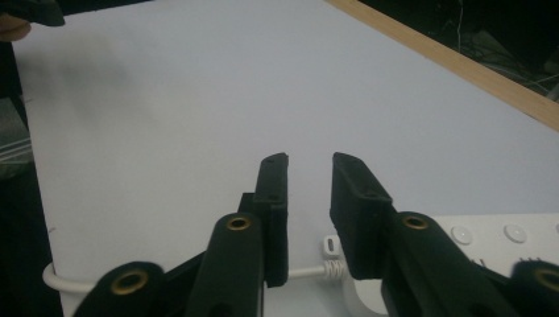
Give me the depth of the spot at (344, 210). Use cm. Just the number.
8.6
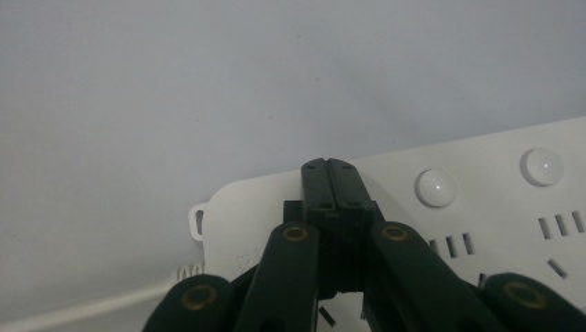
Give me the depth of the spot at (379, 91). Use cm. Just the number.
14.5
